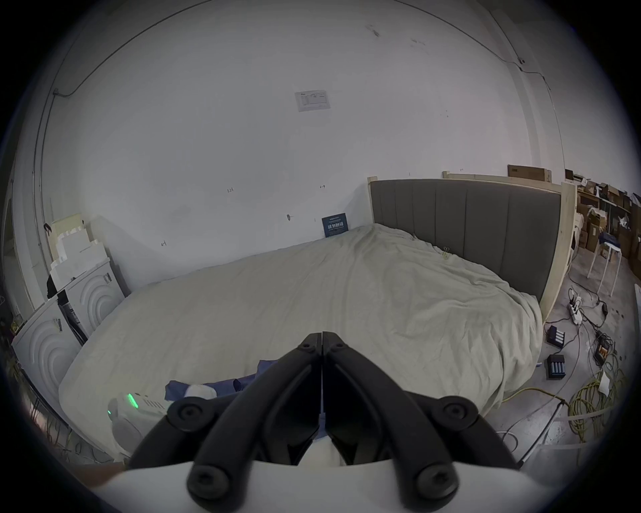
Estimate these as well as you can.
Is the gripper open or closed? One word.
Closed
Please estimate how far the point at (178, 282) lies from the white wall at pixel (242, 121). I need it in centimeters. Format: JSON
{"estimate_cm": 113.6}
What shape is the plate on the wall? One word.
Rectangular
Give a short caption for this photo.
Robot gripper facing a bed
